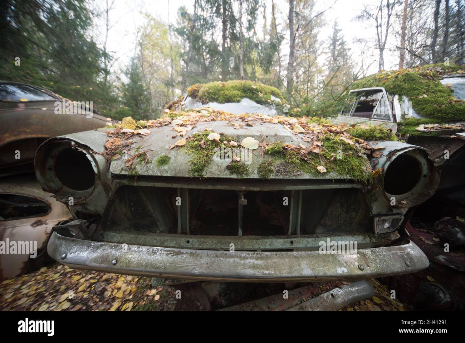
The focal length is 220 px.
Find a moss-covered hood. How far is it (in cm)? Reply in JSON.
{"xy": [238, 147], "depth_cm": 90.2}
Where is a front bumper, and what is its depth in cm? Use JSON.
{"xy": [237, 262], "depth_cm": 76.9}
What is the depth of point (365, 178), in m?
0.864
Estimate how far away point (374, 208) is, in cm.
90.8
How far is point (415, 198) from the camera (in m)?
0.882
